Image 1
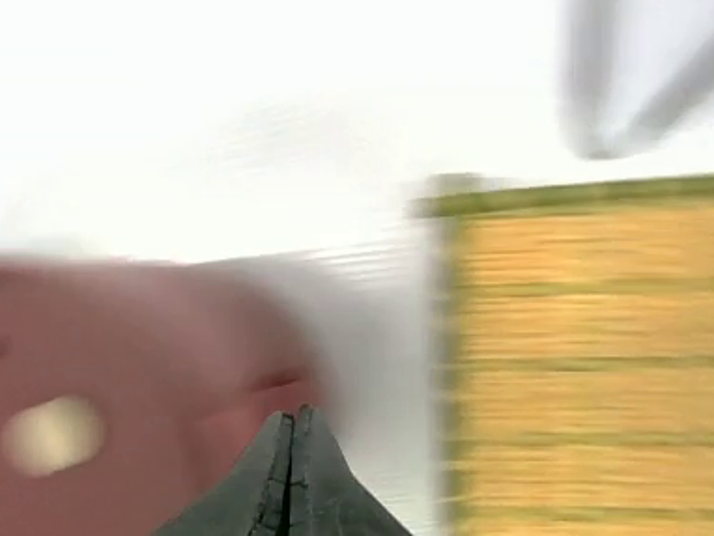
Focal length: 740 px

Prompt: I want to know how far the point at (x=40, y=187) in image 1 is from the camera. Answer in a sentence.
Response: It's about 38.1 cm away.

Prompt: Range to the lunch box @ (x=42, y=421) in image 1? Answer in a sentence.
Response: The camera is 20.2 cm from the lunch box @ (x=42, y=421) in image 1.

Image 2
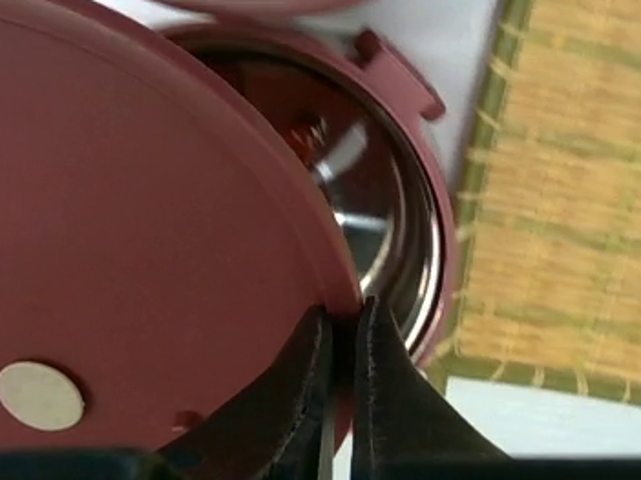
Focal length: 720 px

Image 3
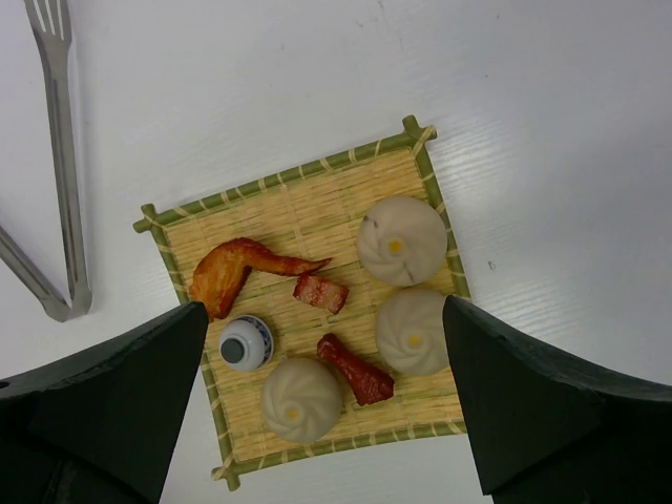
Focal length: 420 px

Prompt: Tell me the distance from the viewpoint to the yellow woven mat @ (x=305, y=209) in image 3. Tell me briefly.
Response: 29.9 cm, roughly.

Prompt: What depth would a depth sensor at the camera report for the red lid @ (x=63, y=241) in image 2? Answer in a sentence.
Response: It's 15.2 cm away.

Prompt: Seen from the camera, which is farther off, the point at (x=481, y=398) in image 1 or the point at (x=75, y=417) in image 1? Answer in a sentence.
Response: The point at (x=481, y=398) in image 1 is the more distant one.

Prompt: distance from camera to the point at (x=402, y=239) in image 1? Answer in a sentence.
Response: That's 34.6 cm.

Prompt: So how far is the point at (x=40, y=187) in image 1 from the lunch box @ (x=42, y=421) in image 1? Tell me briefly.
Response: Close to 21.2 cm.

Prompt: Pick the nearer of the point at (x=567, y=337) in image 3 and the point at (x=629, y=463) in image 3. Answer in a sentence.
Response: That's the point at (x=629, y=463) in image 3.

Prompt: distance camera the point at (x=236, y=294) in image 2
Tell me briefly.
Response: 15.1 cm.

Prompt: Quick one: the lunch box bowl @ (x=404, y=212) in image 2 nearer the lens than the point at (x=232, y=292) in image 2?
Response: no

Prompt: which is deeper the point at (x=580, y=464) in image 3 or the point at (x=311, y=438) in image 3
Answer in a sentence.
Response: The point at (x=311, y=438) in image 3 is deeper.

